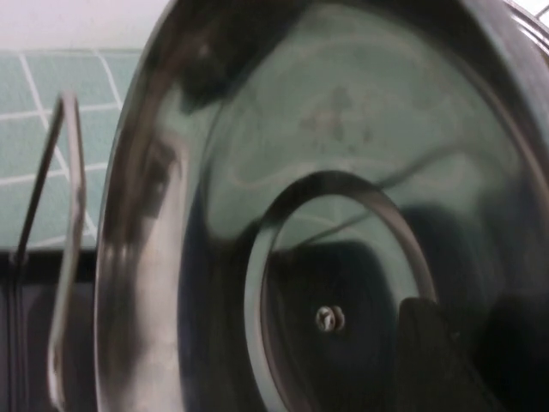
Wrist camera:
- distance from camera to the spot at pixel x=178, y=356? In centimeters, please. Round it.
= 22
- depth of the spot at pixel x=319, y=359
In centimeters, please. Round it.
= 18
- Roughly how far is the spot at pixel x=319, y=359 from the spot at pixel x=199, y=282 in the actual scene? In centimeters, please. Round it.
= 7
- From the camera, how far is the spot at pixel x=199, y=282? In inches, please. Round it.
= 9
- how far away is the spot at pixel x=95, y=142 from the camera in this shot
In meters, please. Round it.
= 0.36
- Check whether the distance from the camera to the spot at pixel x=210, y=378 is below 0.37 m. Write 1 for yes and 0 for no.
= 1
